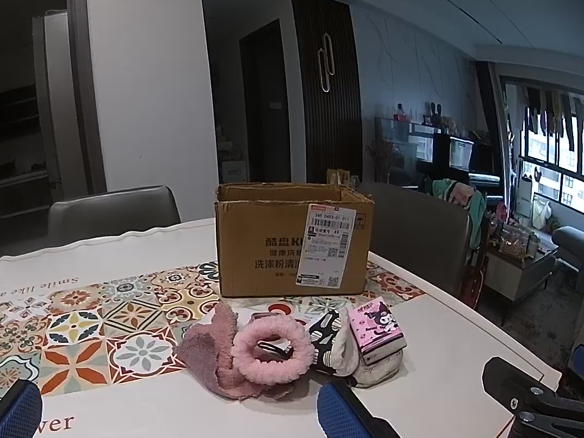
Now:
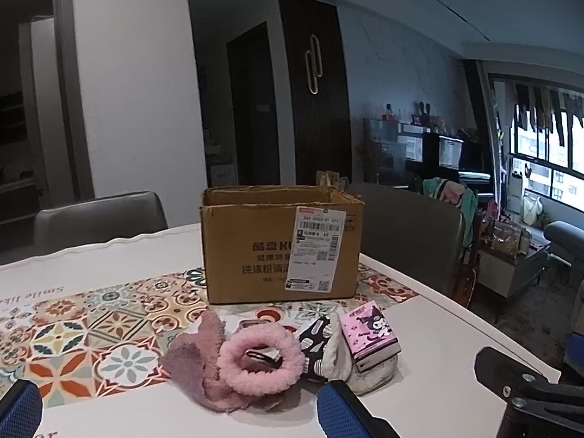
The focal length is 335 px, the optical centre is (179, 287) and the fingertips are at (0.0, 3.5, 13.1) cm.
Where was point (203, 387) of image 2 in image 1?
[217, 376]
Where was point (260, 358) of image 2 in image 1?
[270, 349]
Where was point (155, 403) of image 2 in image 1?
[169, 391]
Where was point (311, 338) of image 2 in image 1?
[320, 331]
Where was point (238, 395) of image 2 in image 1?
[250, 383]
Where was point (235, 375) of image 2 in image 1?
[248, 364]
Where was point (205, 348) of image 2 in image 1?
[219, 338]
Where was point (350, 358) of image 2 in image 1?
[358, 351]
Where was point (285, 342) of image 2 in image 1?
[296, 333]
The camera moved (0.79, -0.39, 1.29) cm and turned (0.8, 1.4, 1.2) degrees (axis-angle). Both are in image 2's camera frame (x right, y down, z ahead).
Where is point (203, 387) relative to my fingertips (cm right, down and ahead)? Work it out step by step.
Match in image 1: (217, 376)
Lens distortion: small
With the camera's turn undone = (217, 376) rotated by (-0.8, -1.4, -1.2) degrees = (211, 380)
Disparity in x = 211 - 203 = 8 px, too small to triangulate
Depth ≈ 31.9 cm
Right of the camera ≈ 2.4 cm
Down from the camera ≈ 9.8 cm
Offset = (right, down, depth) - fingertips = (2.4, 9.8, 31.9) - (0.0, 3.5, 13.1) = (2.4, 6.3, 18.8) cm
If I closed now, would that point be between the fingertips? no
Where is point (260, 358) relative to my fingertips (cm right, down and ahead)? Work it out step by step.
Match in image 1: (270, 349)
Lens distortion: small
With the camera's turn undone = (270, 349) rotated by (-0.8, -1.4, -1.2) degrees = (263, 352)
Disparity in y = 352 - 358 = -6 px, too small to triangulate
Depth ≈ 29.8 cm
Right of the camera ≈ 7.4 cm
Down from the camera ≈ 6.5 cm
Offset = (right, down, depth) - fingertips = (7.4, 6.5, 29.8) - (0.0, 3.5, 13.1) = (7.4, 3.0, 16.7) cm
If I closed now, would that point be between the fingertips? no
